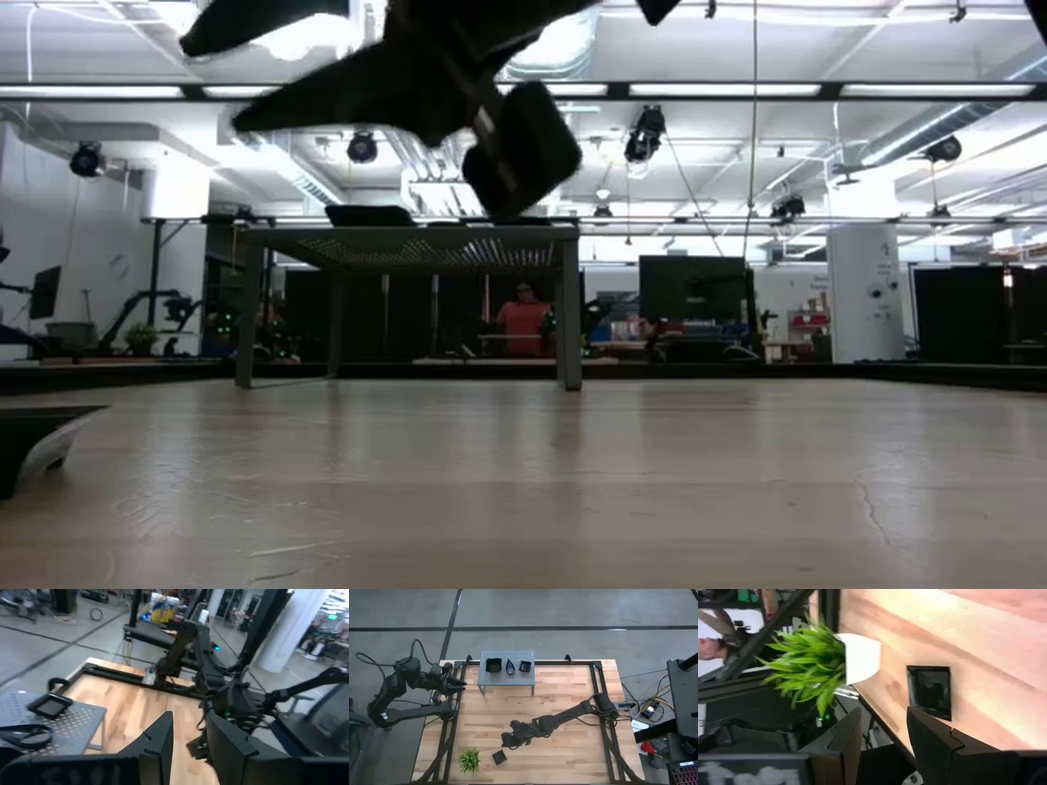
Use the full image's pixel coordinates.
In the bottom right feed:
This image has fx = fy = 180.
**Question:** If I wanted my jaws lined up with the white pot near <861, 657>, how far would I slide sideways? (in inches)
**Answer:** 1 inch to the left.

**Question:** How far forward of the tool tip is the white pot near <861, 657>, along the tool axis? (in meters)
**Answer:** 0.17 meters.

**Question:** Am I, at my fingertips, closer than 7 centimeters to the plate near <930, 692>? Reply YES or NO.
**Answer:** NO.

